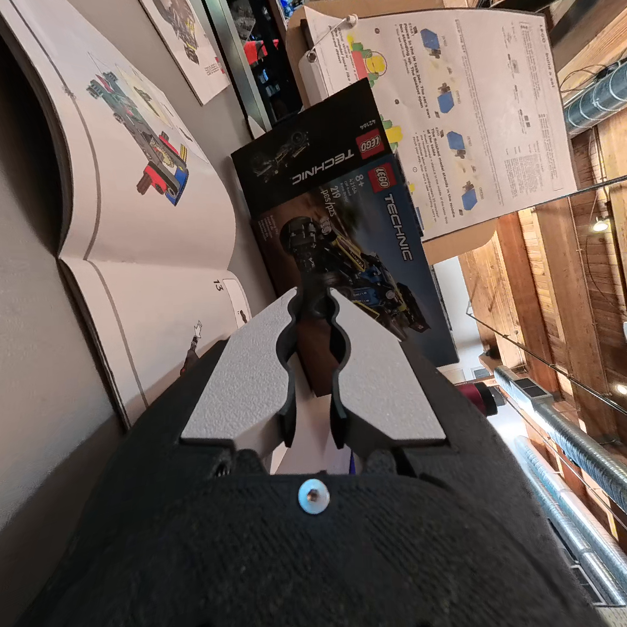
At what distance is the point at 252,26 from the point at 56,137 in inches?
113.01

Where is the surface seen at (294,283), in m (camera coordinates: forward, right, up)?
(0.255, -0.019, 0.029)

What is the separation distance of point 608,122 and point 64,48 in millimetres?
3828

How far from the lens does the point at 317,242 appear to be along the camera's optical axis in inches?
9.60

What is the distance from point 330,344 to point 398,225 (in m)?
0.160

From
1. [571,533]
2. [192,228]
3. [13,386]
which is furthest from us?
[571,533]

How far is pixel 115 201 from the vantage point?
0.097m

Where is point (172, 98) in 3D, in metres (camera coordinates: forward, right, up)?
(0.192, -0.103, 0.157)

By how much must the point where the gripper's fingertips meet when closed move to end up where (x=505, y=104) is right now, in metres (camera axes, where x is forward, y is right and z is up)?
(0.237, 0.284, 0.295)

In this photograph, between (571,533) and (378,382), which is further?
(571,533)

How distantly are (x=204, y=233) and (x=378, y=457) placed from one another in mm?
144

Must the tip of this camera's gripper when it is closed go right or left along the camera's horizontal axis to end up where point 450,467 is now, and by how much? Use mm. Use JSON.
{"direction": "right", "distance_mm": 30}

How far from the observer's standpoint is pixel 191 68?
23.8 centimetres

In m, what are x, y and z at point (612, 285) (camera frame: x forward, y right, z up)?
(3.157, 3.584, 0.331)

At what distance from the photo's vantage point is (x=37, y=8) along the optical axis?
9.9cm

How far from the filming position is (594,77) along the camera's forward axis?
2040 millimetres

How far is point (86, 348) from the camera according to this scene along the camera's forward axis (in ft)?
0.288

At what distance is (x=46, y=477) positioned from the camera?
6.9 cm

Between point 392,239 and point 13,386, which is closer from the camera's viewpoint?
point 13,386

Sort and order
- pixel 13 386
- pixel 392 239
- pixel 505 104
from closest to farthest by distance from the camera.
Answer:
pixel 13 386 < pixel 392 239 < pixel 505 104

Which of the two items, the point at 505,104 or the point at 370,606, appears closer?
the point at 370,606

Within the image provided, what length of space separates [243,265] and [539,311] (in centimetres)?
623.3

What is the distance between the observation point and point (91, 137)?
9.0 cm

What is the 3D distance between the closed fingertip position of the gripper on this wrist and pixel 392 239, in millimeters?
116

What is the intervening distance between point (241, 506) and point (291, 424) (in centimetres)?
2.9

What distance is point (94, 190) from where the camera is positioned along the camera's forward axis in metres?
0.089

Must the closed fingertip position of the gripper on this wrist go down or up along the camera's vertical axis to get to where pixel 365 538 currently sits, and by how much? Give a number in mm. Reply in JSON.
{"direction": "down", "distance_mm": 52}
